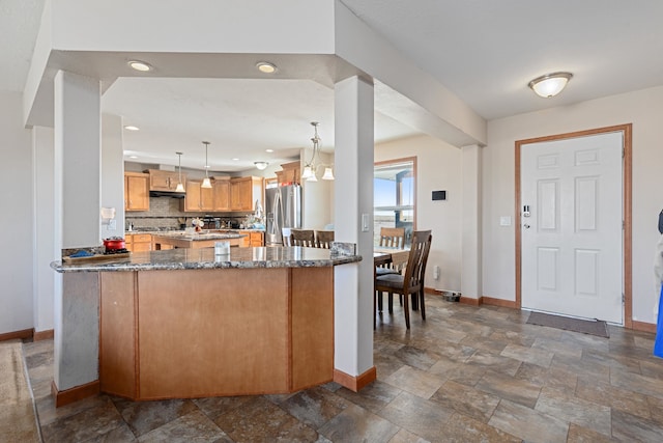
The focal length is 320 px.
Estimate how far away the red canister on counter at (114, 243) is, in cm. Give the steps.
Edges: (103, 245), (125, 242)
Actual size ≈ 14.8 cm
Size in pixels = √((125 - 103)² + (245 - 242)²) = 22 px
Depth = focal length × actual size / size in pixels = 320 × 14.8 / 22 = 215.3 cm
